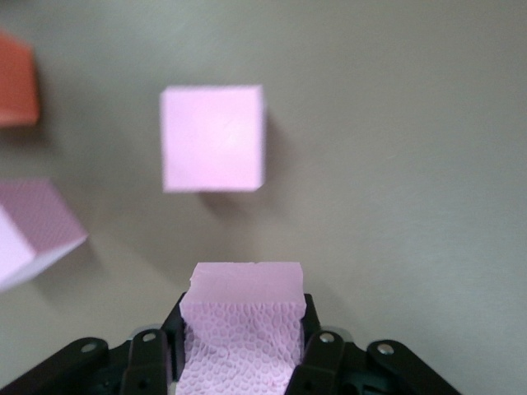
Q: If something is placed just right of the pink block located at (212, 125) in the picture, is it on the side of the pink block located at (212, 125) that faces the orange block located at (19, 102)?
A: no
Q: Counting sideways only, which of the orange block located at (19, 102) or the pink block located at (212, 125) sits farther from the right side of the frame?
A: the orange block
